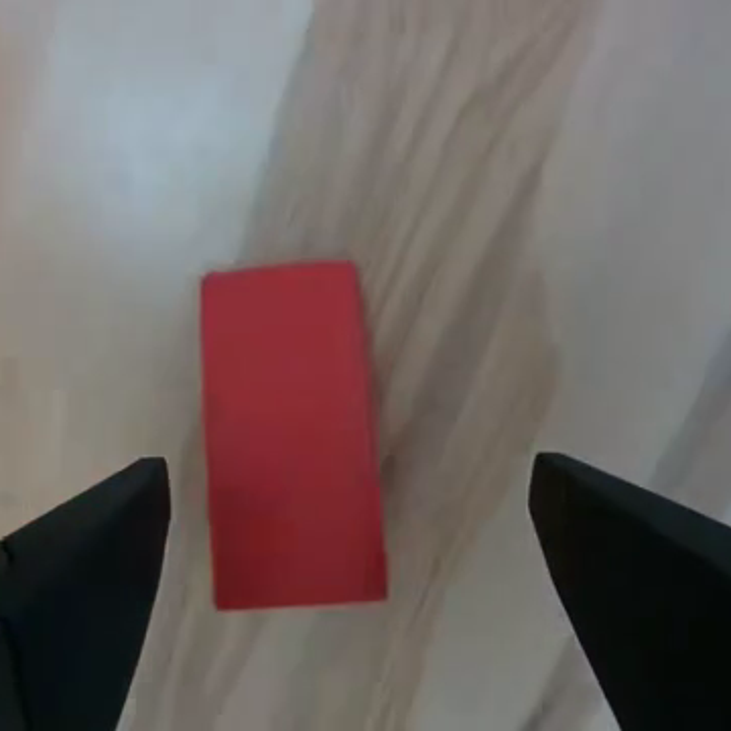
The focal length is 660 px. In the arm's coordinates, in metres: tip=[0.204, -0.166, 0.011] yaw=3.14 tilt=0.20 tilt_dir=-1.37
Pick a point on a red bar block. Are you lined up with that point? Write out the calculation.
Red bar block: pixel (287, 431)
Spot straight below the gripper: (347, 474)
Gap right in the image ~ -0.011 m
Gap up in the image ~ 0.007 m
Image right, in the arm's axes = (cos(yaw), sin(yaw)) = (cos(3.14), sin(3.14)) = (-1.000, 0.002)
Image up, in the arm's axes = (-sin(yaw), cos(yaw)) = (-0.002, -1.000)
Move = gap right * image right + gap up * image up = -0.011 * (-1.000, 0.002) + 0.007 * (-0.002, -1.000) = (0.011, -0.007) m
Target = tip + move = (0.204, -0.166) + (0.011, -0.007) = (0.215, -0.173) m
Distance to move = sqrt(0.011**2 + (-0.007)**2) = 0.013 m
Lined up (within 0.02 m)? 0.013 < 0.02, so yes
